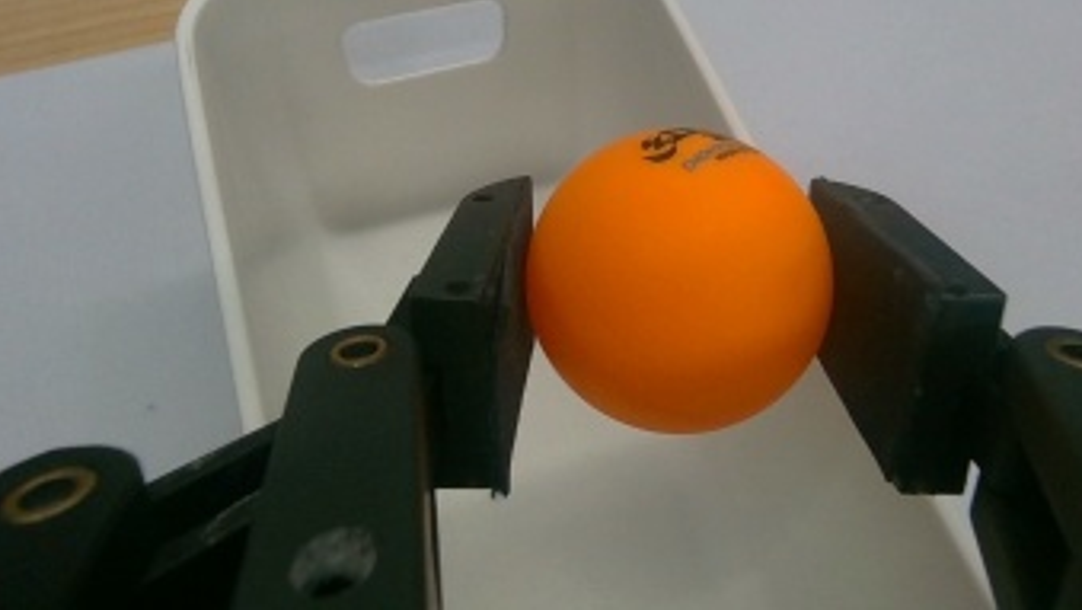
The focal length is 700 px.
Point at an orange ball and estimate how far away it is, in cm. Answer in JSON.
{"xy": [678, 269], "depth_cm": 8.3}
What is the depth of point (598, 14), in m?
0.178
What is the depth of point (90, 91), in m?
0.246
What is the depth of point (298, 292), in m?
0.180
